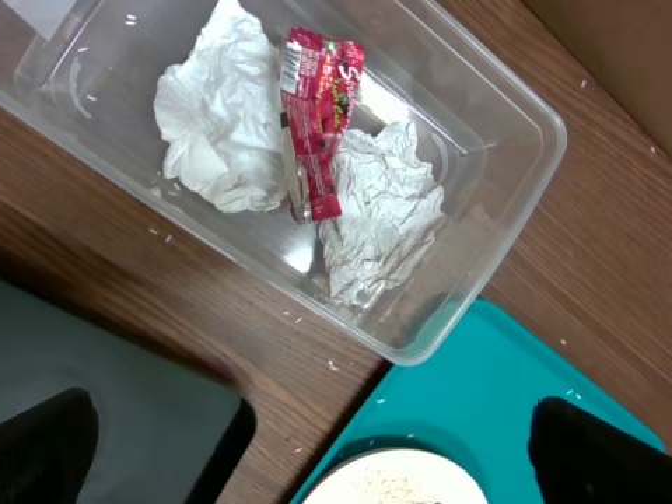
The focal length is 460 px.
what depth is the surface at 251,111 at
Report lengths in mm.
about 312 millimeters
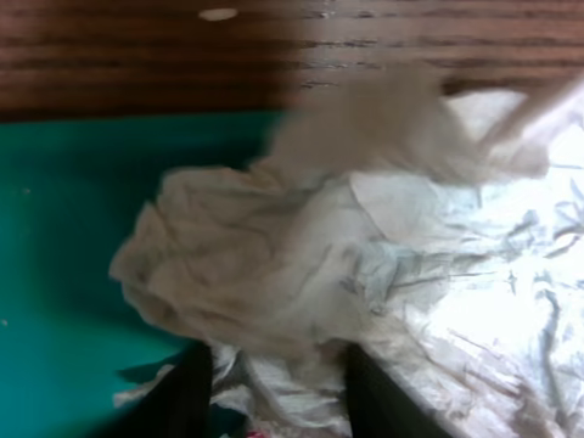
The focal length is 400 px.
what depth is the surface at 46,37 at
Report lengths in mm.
about 77 millimeters
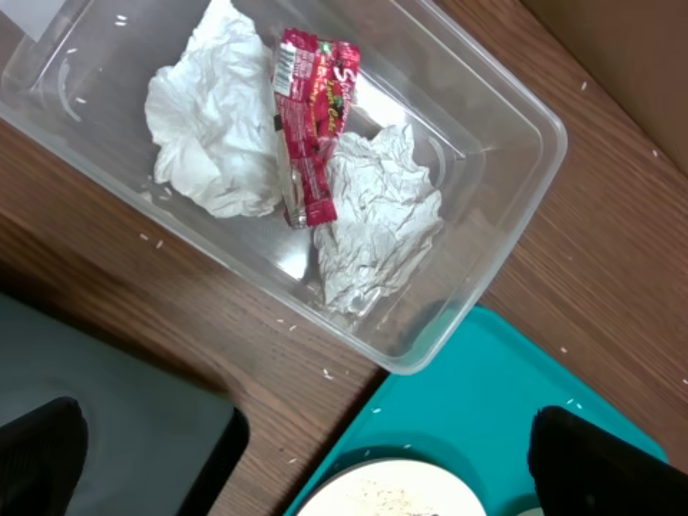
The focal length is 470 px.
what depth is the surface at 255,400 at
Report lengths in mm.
about 366 millimeters
